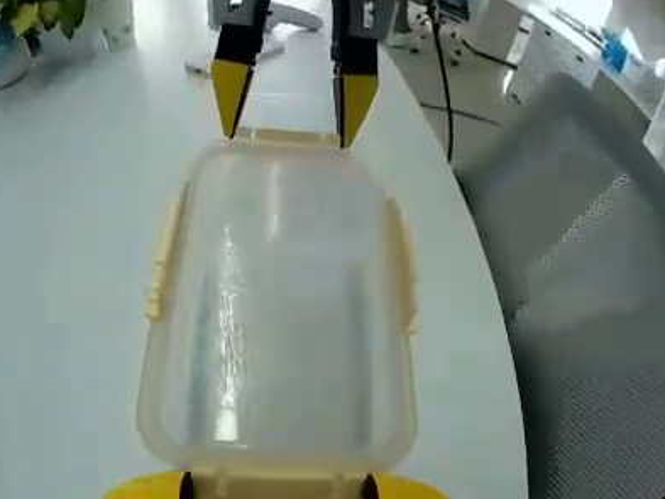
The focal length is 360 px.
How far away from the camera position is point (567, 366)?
0.770 feet

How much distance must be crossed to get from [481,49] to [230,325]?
382.2 cm

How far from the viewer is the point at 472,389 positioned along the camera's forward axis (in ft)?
0.754

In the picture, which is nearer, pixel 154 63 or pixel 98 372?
pixel 98 372

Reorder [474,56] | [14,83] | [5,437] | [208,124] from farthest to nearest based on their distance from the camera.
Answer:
1. [474,56]
2. [14,83]
3. [208,124]
4. [5,437]

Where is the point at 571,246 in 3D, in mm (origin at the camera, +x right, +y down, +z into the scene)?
(208, -12, 260)

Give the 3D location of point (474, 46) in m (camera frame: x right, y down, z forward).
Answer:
(1.471, -2.069, 2.968)

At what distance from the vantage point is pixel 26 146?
32.1cm

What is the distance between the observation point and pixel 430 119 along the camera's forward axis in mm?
1899

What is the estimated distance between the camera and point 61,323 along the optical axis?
20.4 centimetres

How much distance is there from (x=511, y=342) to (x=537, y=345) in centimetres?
2.9

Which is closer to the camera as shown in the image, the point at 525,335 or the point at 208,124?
the point at 525,335

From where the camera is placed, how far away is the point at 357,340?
0.613ft

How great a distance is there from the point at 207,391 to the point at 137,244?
15.6 cm

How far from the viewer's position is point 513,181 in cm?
31.6

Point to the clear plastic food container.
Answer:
(274, 313)

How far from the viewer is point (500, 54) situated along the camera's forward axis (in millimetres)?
2915

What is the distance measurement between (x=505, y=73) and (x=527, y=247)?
11.119 ft

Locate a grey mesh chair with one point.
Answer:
[610, 313]

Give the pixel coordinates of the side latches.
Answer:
(403, 254)
